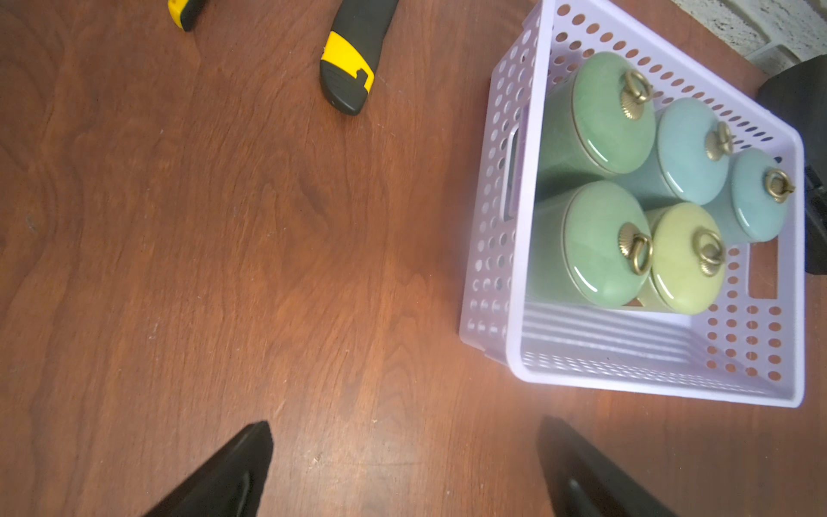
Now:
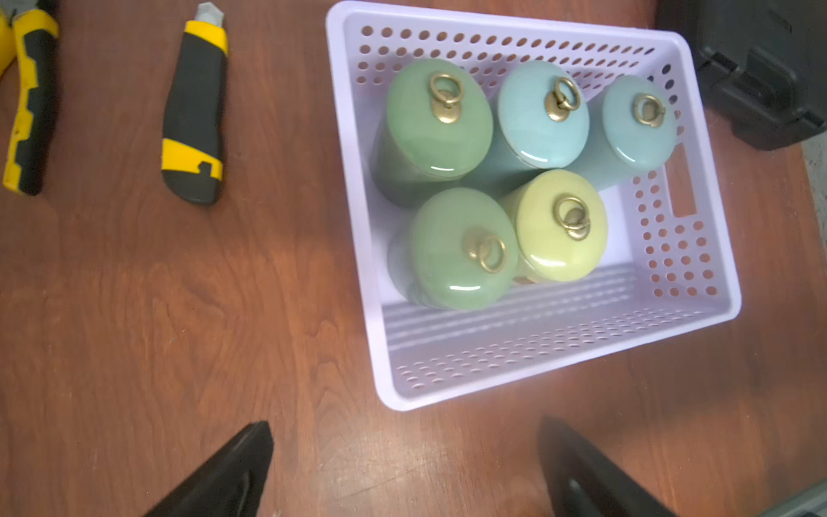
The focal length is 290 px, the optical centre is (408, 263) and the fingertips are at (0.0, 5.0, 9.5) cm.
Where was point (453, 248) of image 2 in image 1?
[608, 236]
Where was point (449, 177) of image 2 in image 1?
[608, 171]
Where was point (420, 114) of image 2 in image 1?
[609, 99]
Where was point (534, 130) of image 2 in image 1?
[683, 160]
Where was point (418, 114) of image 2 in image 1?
[607, 99]
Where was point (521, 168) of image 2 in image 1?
[659, 192]
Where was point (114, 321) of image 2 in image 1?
[221, 190]
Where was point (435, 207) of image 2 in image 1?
[596, 192]
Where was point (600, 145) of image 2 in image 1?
[722, 201]
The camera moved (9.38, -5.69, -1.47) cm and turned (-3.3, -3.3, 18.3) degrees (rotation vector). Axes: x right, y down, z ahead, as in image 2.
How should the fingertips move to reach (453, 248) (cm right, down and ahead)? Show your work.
Match in image 1: (608, 236)
Lens distortion: small
Without the rotation = (608, 236) rotated by (3.3, 3.3, -18.3) degrees = (614, 150)
Disparity in x = 614 - 453 = 161 px
Pixels from centre = 614 - 408 = 206 px
Depth = (focal length * move right - pixels from centre * move ahead) / disparity = (290 * 9.38 - 206 * (-1.47)) / 161 = (2720.2 - (-302.82)) / 161 = 3023.02 / 161 = 18.8 cm
Right of the camera = (x - centre x) * depth / focal length = (453 - 408) * 18.8 / 290 = 2.9 cm
Down from the camera = (y - centre y) * depth / focal length = (248 - 263) * 18.8 / 290 = -1.0 cm
From the fingertips = (right, down, depth) - fingertips = (2.9, -1.0, 18.8) - (0.0, 5.0, 9.5) = (2.9, -6.0, 9.3) cm
Would the fingertips close on that exact spot? no
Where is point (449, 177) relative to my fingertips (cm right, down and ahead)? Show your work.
Match in image 1: (608, 171)
Lens distortion: small
Without the rotation = (608, 171) rotated by (3.3, 3.3, -18.3) degrees = (594, 83)
Disparity in x = 594 - 449 = 145 px
Pixels from centre = 594 - 408 = 186 px
Depth = (focal length * move right - pixels from centre * move ahead) / disparity = (290 * 9.38 - 186 * (-1.47)) / 145 = (2720.2 - (-273.42)) / 145 = 2993.62 / 145 = 20.6 cm
Right of the camera ≈ 2.9 cm
Down from the camera ≈ -5.7 cm
From the fingertips = (right, down, depth) - fingertips = (2.9, -5.7, 20.6) - (0.0, 5.0, 9.5) = (2.9, -10.7, 11.1) cm
Would the fingertips close on that exact spot? no
